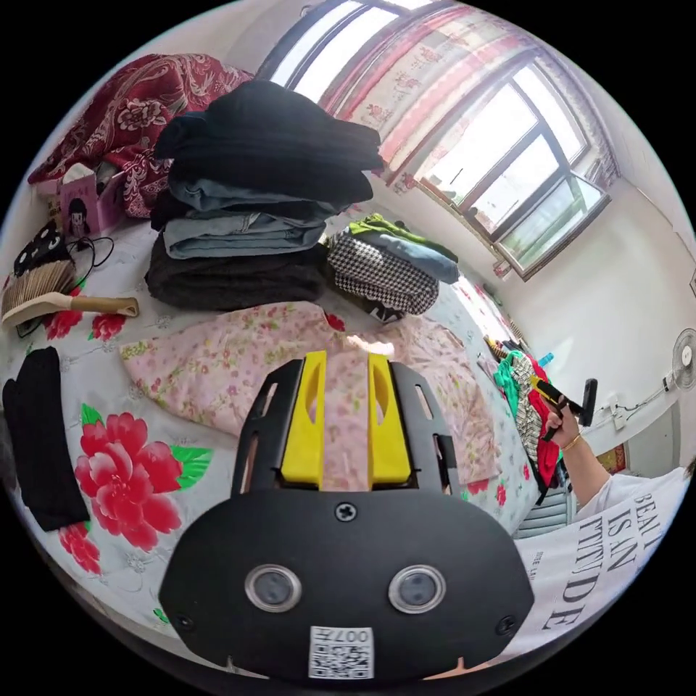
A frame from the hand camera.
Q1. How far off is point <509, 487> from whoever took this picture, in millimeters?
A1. 470 millimeters.

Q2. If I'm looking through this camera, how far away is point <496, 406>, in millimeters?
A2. 683 millimeters.

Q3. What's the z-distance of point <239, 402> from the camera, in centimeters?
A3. 28.4 centimeters.

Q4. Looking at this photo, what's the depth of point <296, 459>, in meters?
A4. 0.065 meters.

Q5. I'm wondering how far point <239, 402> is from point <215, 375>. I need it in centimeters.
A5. 5.9 centimeters.

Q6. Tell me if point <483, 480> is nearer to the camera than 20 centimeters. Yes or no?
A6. No.

